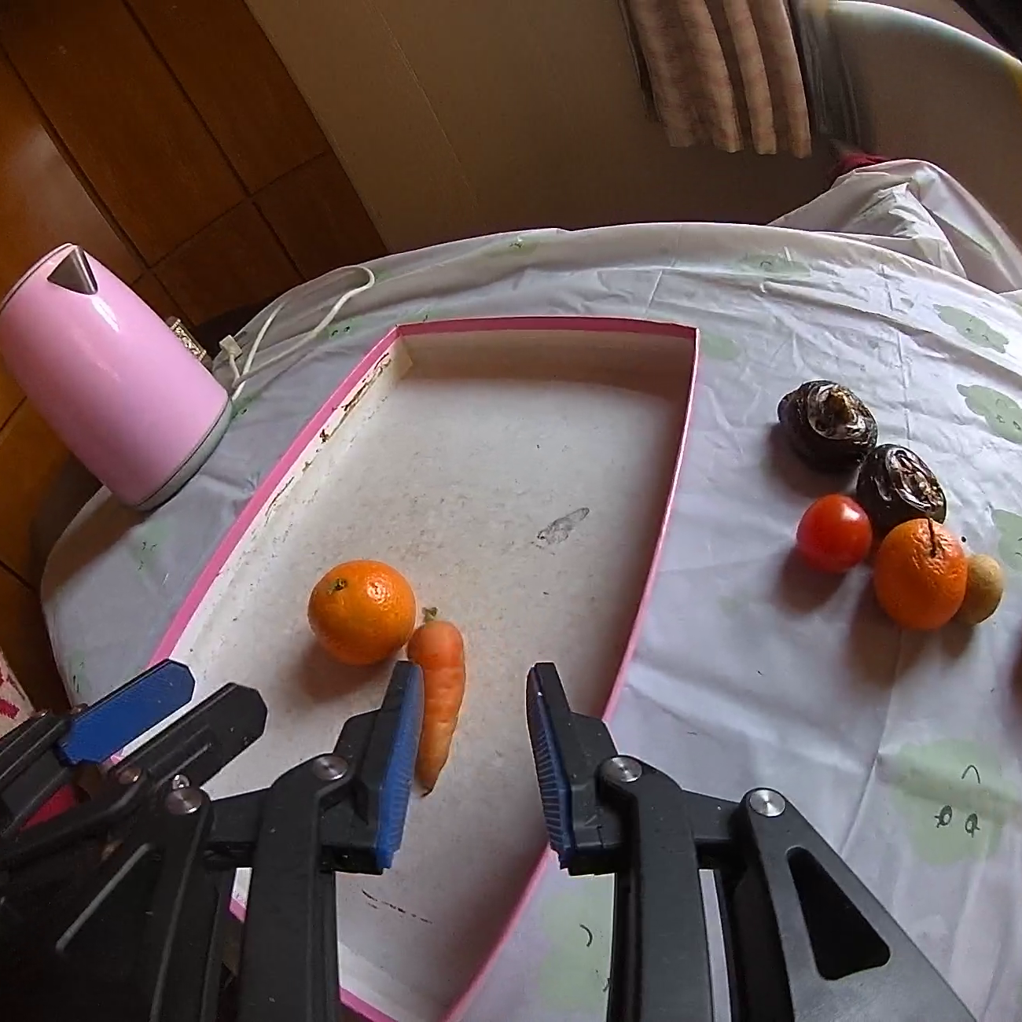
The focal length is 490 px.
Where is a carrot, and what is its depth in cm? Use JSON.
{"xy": [434, 647], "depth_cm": 16.3}
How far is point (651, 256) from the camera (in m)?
0.291
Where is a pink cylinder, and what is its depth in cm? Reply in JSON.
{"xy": [119, 388], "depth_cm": 28.9}
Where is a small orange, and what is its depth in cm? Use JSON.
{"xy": [364, 601], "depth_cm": 16.5}
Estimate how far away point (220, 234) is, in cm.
97.5
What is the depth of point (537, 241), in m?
0.332
